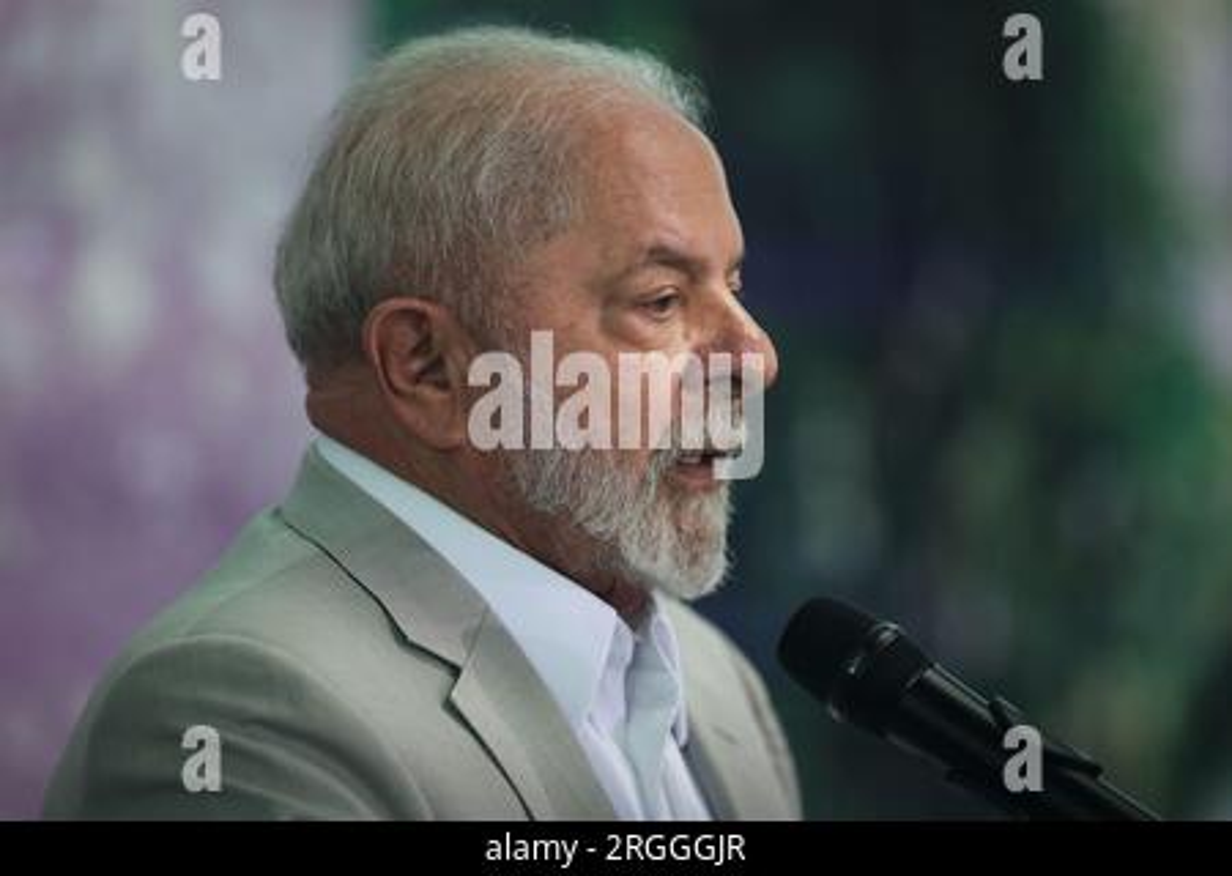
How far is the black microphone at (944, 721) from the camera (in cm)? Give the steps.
Opposite edges: (805, 601), (1126, 819)
Real size parallel to the image plane ≈ 15.7 cm
Size in the image = sqrt((1126 - 805)^2 + (819 - 601)^2) = 388 px
Focal length ≈ 4800 px
Depth = focal length * real size / size in the image = 4800 * 15.7 / 388 = 194.2 cm
